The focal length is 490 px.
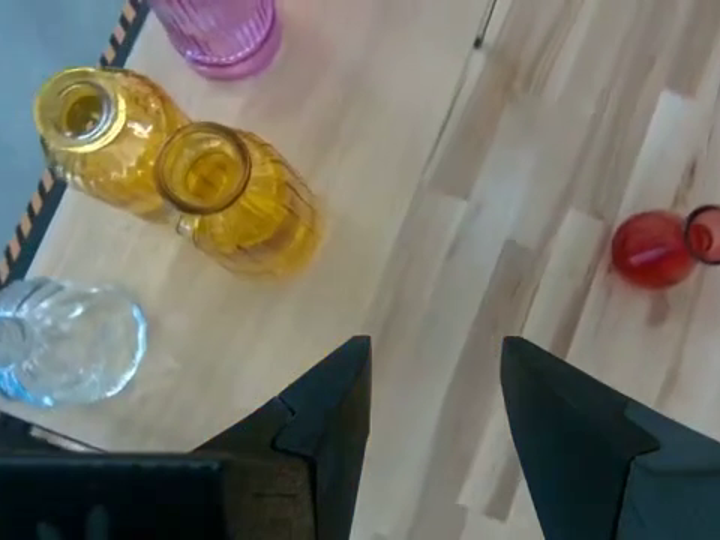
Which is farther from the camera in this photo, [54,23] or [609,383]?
[54,23]

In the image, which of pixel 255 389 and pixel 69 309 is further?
pixel 255 389

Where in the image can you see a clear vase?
[50, 345]

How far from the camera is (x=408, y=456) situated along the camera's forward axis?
1.364 feet

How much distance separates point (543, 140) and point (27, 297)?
408mm

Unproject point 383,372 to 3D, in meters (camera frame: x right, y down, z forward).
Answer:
(0.021, 0.090, 0.425)

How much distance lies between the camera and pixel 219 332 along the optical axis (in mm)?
289

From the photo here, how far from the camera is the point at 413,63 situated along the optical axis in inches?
11.88

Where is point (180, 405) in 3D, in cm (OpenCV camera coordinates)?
(-10.2, 7.8, 28.5)

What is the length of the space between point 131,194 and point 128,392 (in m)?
0.12

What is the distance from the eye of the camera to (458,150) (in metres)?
0.44

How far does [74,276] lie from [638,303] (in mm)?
436

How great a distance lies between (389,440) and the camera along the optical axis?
1.372 feet

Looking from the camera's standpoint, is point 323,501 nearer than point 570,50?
Yes

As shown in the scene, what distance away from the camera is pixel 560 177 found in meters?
0.44

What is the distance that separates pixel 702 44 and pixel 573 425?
0.54 meters

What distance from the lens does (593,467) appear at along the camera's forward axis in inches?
2.54

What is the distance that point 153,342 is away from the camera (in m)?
0.29
